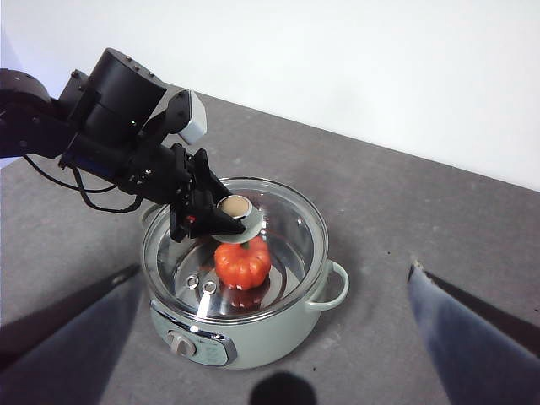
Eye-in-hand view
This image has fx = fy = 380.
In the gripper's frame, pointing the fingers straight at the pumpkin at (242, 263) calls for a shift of 45 mm left and 188 mm down.
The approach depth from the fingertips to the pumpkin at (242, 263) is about 326 mm.
